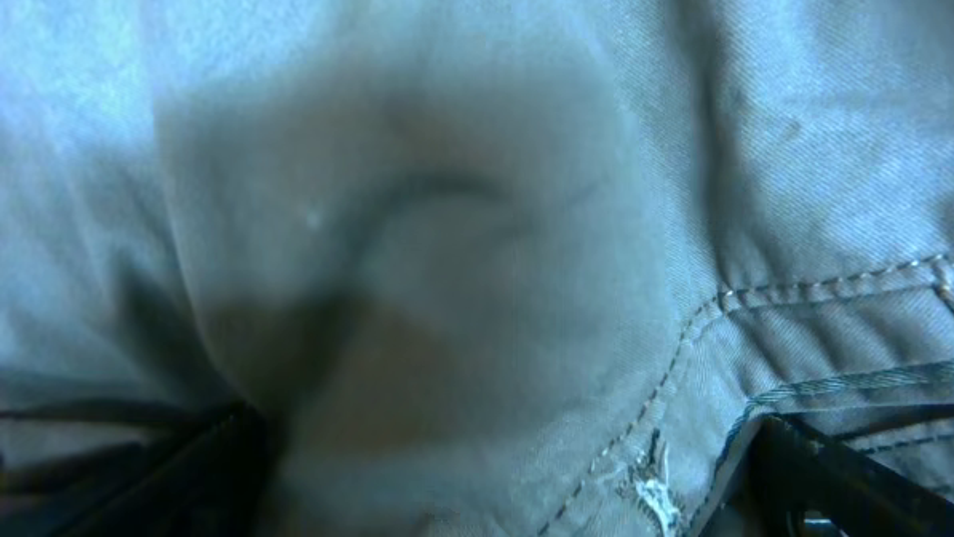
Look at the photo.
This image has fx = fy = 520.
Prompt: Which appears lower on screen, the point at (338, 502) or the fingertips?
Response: The point at (338, 502)

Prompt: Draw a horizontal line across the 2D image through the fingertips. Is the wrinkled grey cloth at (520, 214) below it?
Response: No

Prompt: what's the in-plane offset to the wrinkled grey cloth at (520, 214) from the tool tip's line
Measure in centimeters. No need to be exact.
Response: Right: 0 cm; up: 4 cm

